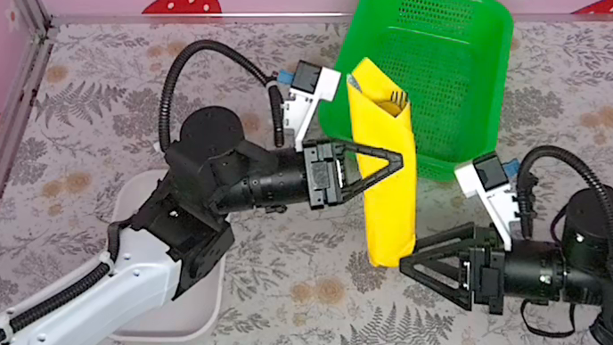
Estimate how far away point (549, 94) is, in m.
1.14
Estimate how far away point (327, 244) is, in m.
0.95
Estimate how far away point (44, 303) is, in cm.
48.9
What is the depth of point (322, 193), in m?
0.62
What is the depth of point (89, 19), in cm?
125.7
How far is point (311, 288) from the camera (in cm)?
90.6
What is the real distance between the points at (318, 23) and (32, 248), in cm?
62.1
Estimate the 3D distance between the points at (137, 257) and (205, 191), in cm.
8.1
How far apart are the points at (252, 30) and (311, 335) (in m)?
0.58
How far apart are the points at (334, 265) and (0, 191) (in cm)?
53.8
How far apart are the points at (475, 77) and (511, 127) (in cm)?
12.2
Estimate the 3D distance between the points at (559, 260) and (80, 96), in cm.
83.2
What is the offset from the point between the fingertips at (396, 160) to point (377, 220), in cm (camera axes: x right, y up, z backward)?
-2.1, -6.0, 0.8
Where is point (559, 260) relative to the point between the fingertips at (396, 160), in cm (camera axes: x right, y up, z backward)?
15.0, -9.0, 4.9
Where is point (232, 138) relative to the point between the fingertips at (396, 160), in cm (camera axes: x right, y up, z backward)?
-15.8, 3.1, 9.2
